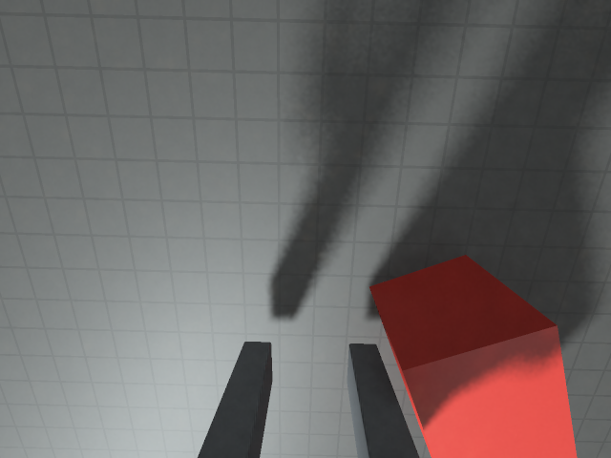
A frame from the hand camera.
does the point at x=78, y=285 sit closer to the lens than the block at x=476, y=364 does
No

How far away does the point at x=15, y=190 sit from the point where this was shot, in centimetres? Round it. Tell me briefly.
It's roughly 9 centimetres from the lens.

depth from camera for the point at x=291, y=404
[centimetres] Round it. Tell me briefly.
Approximately 12 centimetres.

